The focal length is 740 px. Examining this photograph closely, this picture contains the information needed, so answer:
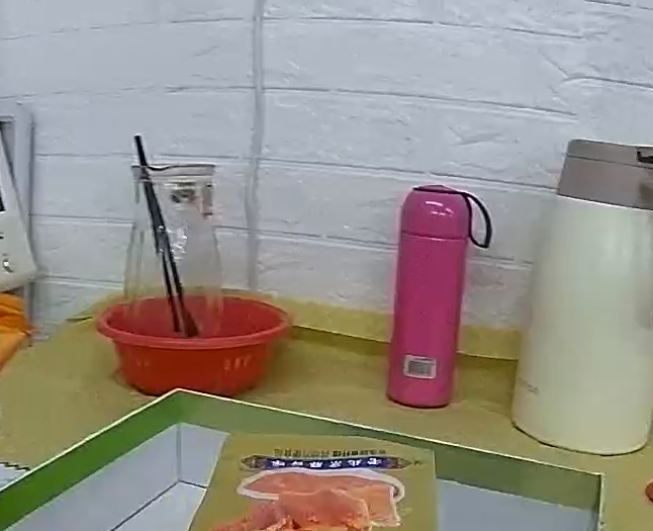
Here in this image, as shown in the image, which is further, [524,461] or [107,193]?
[107,193]

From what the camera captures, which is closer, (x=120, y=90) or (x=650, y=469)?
(x=650, y=469)

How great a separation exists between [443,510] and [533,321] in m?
0.262

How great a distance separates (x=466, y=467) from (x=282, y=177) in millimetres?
434

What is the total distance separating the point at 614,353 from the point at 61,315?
635mm

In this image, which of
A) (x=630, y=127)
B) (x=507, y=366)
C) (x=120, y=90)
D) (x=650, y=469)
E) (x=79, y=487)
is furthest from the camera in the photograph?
(x=120, y=90)

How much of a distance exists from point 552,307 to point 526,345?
51mm

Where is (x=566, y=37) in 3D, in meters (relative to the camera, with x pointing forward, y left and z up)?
(0.673, -0.226, 0.222)

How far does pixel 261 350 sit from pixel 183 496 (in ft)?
0.714

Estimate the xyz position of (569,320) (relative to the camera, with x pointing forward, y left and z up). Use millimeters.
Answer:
(603, -201, -40)

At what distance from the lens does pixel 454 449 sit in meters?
0.420

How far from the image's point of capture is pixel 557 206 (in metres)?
0.620

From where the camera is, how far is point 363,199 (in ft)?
2.483

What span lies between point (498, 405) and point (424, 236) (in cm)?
17.7

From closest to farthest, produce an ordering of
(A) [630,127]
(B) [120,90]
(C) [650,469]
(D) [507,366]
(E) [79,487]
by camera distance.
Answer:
(E) [79,487] < (C) [650,469] < (A) [630,127] < (D) [507,366] < (B) [120,90]

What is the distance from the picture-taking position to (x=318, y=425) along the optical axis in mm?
448

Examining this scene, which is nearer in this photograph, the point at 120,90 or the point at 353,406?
the point at 353,406

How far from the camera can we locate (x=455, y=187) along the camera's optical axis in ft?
2.389

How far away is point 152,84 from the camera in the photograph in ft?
2.642

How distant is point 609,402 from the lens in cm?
59.2

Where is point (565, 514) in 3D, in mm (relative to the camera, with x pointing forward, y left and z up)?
(397, -138, -137)

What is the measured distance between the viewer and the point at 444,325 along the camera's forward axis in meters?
0.677

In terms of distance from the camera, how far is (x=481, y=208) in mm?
692
